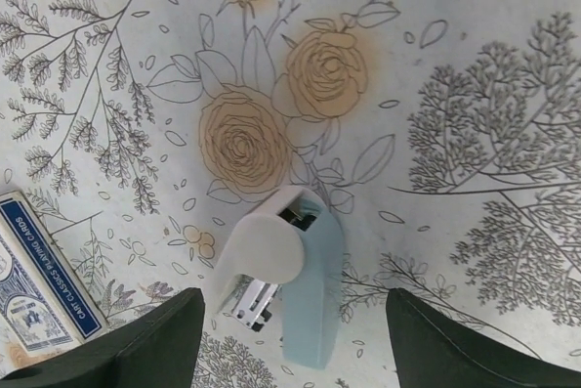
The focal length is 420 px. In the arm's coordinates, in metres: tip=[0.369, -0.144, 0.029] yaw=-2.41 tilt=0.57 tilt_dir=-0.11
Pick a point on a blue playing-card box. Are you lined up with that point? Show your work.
Blue playing-card box: pixel (20, 278)
Spot straight below the gripper: (297, 291)
Gap right in the image ~ -0.164 m
Gap up in the image ~ -0.036 m (measured in the arm's xy plane; from this camera angle, the point appears above the landing spot)
Image right, in the arm's axes = (cos(yaw), sin(yaw)) = (cos(-2.41), sin(-2.41)) = (-0.744, -0.668)
Image up, in the arm's axes = (-sin(yaw), cos(yaw)) = (0.668, -0.744)
Move = gap right * image right + gap up * image up = -0.164 * (-0.744, -0.668) + (-0.036) * (0.668, -0.744) = (0.098, 0.136) m
Goal = tip + move = (0.369, -0.144) + (0.098, 0.136) = (0.467, -0.008) m
Distance to move = sqrt(0.098**2 + 0.136**2) = 0.168 m
Lined up (within 0.02 m)? 0.168 >= 0.02, so no
